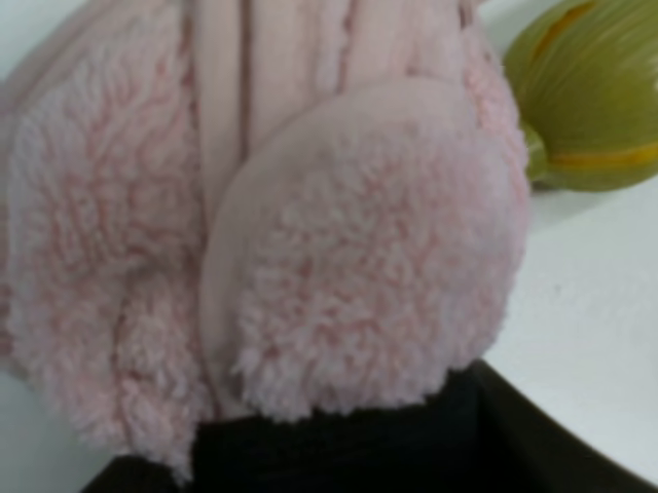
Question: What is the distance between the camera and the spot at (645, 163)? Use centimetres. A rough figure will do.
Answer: Looks like 14 centimetres.

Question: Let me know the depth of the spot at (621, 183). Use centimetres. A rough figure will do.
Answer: It's roughly 14 centimetres from the lens.

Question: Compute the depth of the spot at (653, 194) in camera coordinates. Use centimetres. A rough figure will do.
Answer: It's about 17 centimetres away.

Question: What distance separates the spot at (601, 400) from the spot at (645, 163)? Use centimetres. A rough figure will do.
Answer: I get 6 centimetres.

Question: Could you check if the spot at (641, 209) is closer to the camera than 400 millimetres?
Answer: Yep.

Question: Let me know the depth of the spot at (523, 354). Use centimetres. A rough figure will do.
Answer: Depth: 16 centimetres.

